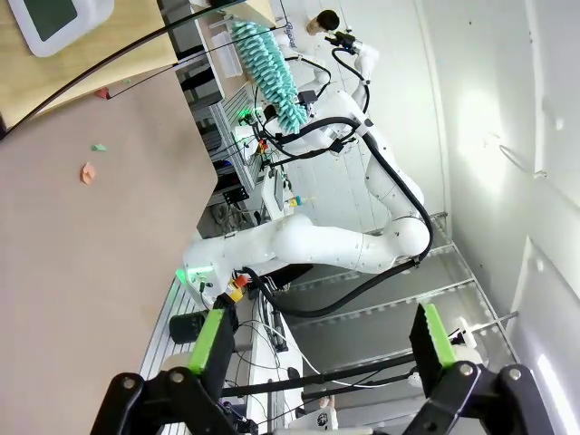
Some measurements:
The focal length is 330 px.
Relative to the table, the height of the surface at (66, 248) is 0 centimetres.
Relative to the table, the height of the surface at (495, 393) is 39 centimetres.
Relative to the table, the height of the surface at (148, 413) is 28 centimetres.
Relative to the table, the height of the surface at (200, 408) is 30 centimetres.
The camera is 35 centimetres above the table.
